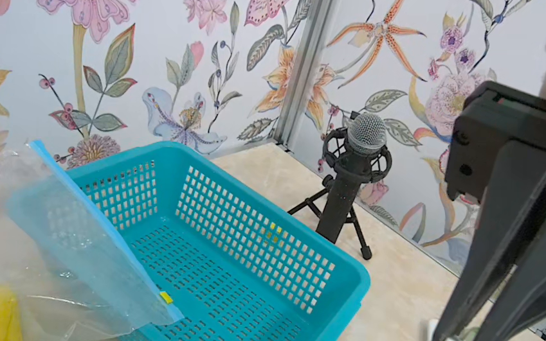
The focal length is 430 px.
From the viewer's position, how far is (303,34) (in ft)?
3.11

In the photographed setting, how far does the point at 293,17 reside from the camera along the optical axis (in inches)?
35.63

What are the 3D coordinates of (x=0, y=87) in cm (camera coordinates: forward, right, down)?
(53.8, -32.4, -8.7)

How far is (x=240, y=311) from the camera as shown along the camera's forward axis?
537mm

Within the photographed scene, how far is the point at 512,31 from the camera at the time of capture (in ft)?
2.40

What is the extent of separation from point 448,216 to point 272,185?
0.35 metres

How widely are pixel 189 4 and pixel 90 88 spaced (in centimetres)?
19.2

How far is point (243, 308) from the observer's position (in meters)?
0.54

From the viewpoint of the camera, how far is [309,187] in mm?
859

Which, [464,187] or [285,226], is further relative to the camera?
[285,226]

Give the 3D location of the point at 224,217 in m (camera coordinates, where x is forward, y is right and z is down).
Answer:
(0.599, -0.068, 0.064)

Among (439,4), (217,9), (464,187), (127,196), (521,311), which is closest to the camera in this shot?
(521,311)

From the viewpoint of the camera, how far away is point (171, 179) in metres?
0.63

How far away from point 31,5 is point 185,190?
0.884 ft

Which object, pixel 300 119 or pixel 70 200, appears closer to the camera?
pixel 70 200

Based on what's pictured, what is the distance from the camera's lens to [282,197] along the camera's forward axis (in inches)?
31.77

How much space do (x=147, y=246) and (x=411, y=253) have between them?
467 millimetres

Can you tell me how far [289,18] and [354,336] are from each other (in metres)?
0.58

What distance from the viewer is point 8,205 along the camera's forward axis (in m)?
0.44

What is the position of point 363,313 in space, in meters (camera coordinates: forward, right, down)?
(0.612, 0.132, 0.199)

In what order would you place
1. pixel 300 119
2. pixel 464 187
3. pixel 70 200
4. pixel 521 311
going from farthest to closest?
pixel 300 119
pixel 70 200
pixel 464 187
pixel 521 311

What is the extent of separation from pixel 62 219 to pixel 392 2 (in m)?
0.68

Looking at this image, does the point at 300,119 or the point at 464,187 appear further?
the point at 300,119
